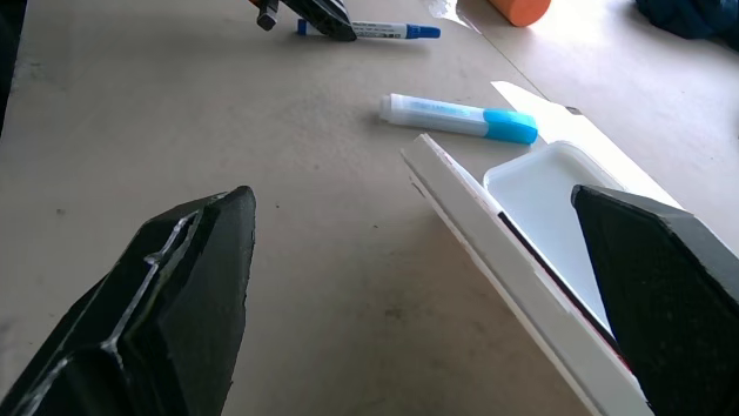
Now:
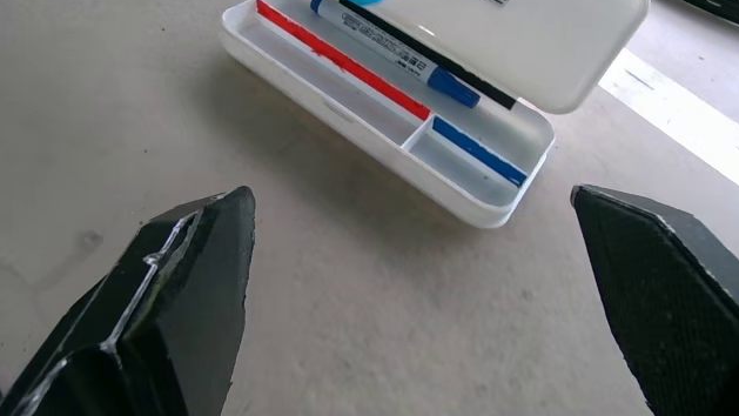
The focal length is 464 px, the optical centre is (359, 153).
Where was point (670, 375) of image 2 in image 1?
on the gripper
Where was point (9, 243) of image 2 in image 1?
out of view
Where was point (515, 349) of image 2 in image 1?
out of view
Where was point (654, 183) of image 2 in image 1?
out of view
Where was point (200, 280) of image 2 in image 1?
on the gripper
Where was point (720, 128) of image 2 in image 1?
out of view
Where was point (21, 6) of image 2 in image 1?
[160, 150]
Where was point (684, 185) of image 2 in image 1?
out of view
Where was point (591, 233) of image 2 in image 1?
on the gripper
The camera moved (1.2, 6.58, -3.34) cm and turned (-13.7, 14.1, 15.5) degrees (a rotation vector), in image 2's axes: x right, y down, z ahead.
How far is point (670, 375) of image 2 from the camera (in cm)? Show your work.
In image 1: it moves with the camera, so can't triangulate
Depth ≈ 6.8 cm
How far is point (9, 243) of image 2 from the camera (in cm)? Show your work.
In image 1: out of view, so can't triangulate
Depth ≈ 19.0 cm
